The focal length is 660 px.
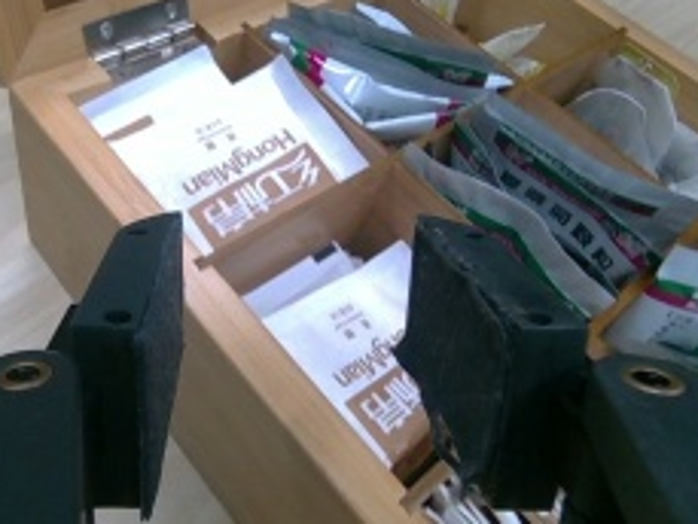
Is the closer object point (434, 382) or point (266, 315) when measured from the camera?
point (434, 382)

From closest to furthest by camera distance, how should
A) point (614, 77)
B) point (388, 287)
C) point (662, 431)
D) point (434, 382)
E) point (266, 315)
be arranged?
point (662, 431) → point (434, 382) → point (266, 315) → point (388, 287) → point (614, 77)

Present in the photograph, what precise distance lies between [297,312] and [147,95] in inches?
3.15

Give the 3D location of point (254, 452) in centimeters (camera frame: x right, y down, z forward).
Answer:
(-2.3, 4.6, 15.9)

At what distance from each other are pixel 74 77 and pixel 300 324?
0.096m

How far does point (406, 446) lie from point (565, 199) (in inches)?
3.52

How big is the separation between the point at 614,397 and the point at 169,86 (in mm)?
163

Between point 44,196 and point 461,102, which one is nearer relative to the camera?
point 44,196

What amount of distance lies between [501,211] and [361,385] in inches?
2.47

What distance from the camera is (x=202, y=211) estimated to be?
0.180 m

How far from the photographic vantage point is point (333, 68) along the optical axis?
0.700 ft

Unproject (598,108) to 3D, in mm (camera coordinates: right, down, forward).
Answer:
(90, -56, 256)

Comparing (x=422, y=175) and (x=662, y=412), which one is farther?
(x=422, y=175)

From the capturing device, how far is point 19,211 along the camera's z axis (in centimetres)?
23.5

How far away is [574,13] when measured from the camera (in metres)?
0.282

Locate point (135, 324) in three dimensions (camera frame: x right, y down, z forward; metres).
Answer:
(-0.024, 0.007, 0.071)

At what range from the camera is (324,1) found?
0.235 meters

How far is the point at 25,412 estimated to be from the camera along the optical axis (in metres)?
0.059

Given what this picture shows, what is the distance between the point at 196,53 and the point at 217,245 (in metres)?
0.067

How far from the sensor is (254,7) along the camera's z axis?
0.730ft

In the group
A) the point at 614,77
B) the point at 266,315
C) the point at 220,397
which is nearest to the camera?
the point at 220,397

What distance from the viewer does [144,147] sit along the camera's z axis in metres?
0.183

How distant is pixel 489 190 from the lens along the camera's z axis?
0.622 ft
